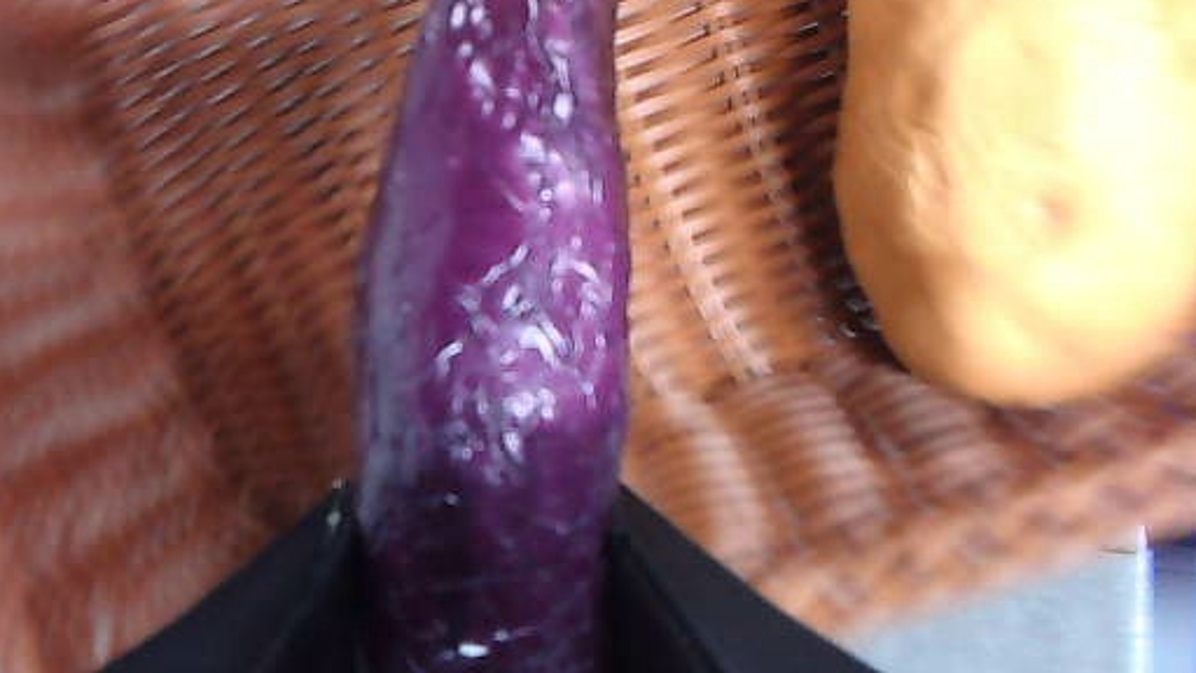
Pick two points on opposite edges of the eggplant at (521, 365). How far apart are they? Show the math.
Real size ≈ 2.6 cm
Edges: (358, 365), (627, 365)
Apparent size = 627 − 358 = 269 px
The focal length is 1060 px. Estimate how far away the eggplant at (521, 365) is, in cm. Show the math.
Depth = focal length × real size / apparent size = 1060 × 2.6 / 269 = 10.2 cm
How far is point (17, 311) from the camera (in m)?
0.223
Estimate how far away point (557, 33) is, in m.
0.100
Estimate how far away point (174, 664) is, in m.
0.087
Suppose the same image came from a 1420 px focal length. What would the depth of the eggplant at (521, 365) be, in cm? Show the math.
Depth = focal length × real size / apparent size = 1420 × 2.6 / 269 = 13.7 cm
